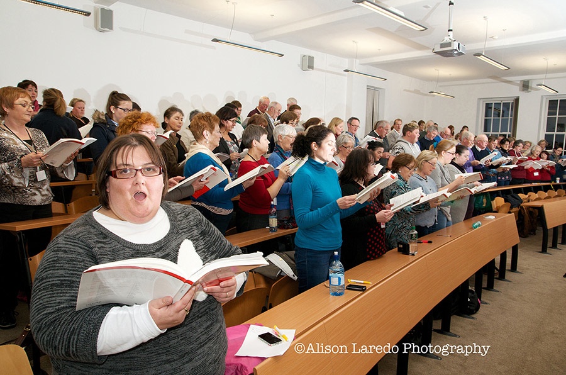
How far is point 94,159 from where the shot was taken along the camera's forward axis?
3533 millimetres

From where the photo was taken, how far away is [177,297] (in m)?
1.01

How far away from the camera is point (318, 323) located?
179 cm

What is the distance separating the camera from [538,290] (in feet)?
14.3

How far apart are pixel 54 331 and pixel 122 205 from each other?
0.38 m

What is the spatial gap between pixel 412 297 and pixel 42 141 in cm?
291

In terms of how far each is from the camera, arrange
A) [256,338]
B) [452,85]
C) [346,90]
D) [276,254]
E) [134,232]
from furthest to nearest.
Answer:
[452,85]
[346,90]
[276,254]
[256,338]
[134,232]

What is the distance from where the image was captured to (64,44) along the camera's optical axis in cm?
620

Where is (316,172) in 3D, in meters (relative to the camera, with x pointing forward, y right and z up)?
(2.52, 0.21, 0.10)

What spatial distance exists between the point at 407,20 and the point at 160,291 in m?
6.26

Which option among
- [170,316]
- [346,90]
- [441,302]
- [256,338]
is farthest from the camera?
[346,90]

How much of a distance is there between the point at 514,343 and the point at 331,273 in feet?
6.54

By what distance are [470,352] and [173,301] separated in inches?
110

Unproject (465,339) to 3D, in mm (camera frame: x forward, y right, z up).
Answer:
(3178, 1481, -1236)

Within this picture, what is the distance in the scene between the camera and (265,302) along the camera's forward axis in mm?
2588

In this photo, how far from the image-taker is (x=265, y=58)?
9.27 m

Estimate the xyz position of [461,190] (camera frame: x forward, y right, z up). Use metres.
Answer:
(3.96, 1.81, -0.04)

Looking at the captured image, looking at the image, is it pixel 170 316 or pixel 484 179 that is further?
pixel 484 179

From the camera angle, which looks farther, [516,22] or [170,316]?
[516,22]

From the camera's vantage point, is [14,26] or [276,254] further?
[14,26]

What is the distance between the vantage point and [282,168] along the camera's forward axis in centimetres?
298

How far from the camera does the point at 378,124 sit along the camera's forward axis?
7648 millimetres

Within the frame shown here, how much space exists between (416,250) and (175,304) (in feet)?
7.70
